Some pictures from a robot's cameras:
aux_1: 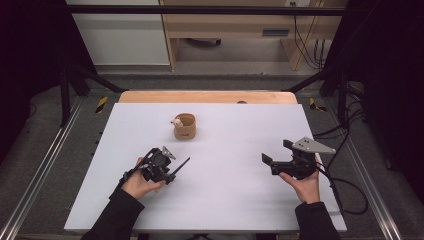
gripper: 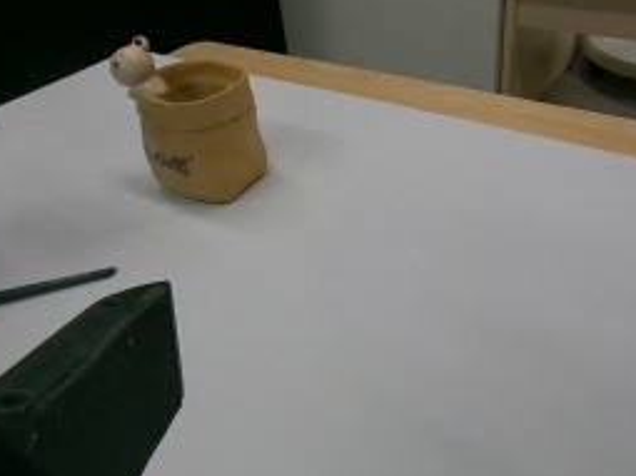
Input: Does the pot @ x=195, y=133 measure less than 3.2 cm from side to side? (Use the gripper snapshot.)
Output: No.
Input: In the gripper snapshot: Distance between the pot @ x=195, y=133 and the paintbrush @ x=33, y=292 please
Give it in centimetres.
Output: 13.7
